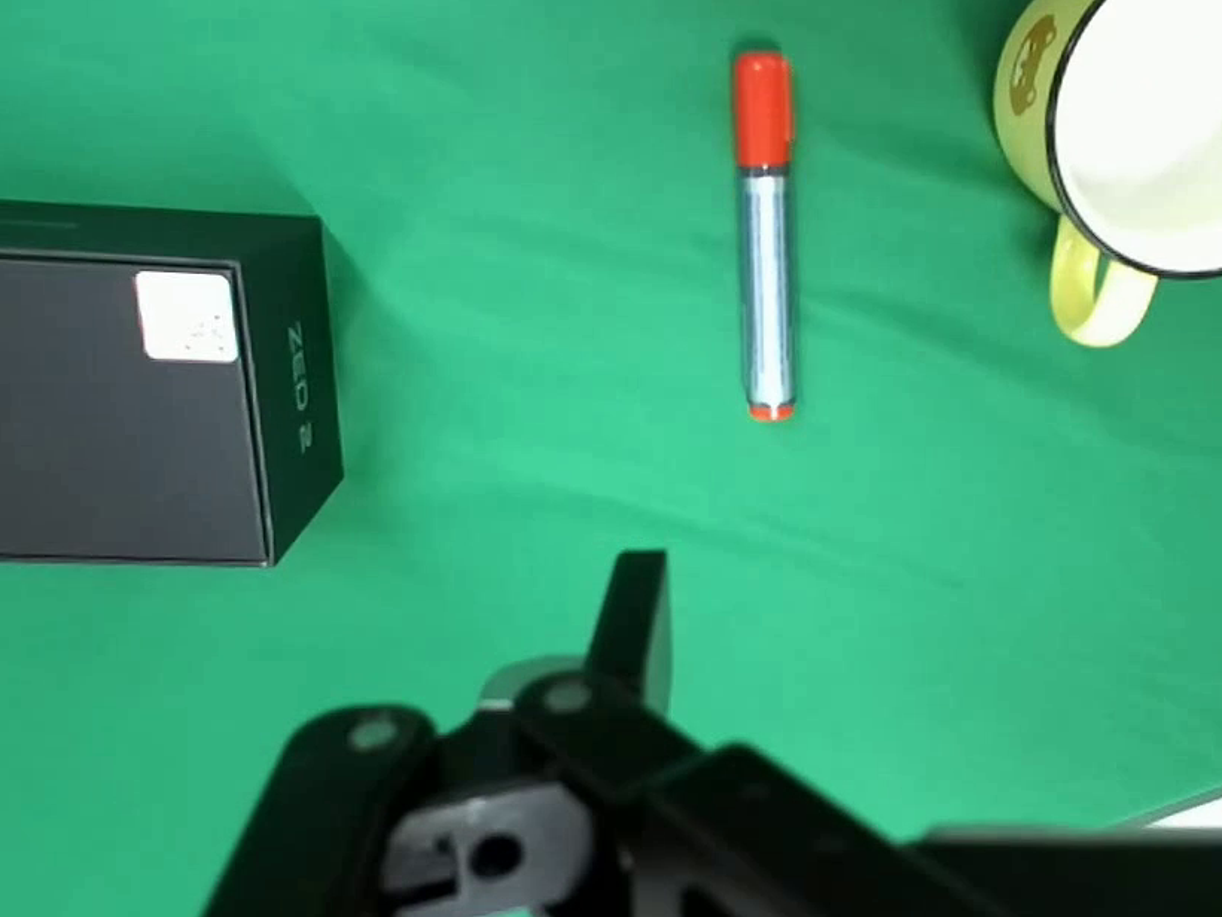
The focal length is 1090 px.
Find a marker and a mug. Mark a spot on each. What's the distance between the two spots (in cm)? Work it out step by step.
Marker: at (762, 73), depth ≈ 35.9 cm
Mug: at (1192, 69), depth ≈ 37.3 cm
Difference across the image ≈ 14.7 cm
Depth difference = 37.3 − 35.9 = 1.4 cm
Distance = √(difference across the image² + depth difference²) = √(14.7² + 1.4²) = 14.8 cm
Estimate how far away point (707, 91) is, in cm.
37.4
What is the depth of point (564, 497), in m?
0.430
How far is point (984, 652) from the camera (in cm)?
47.4
